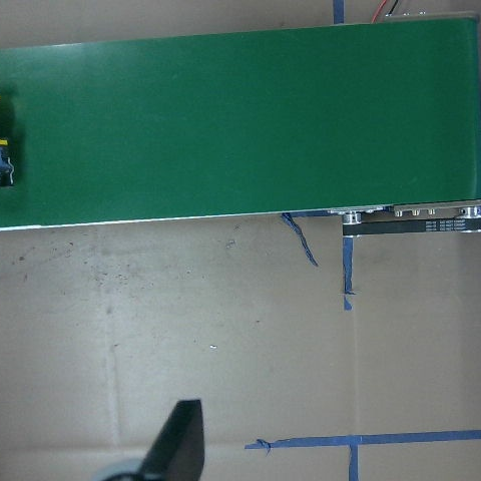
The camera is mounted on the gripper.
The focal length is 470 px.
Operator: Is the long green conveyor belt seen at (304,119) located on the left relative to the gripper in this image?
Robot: Yes.
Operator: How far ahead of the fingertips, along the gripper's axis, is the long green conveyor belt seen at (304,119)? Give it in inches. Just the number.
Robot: 9.7
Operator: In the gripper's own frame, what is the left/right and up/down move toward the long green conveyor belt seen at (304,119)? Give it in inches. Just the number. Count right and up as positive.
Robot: [-0.6, 5.2]
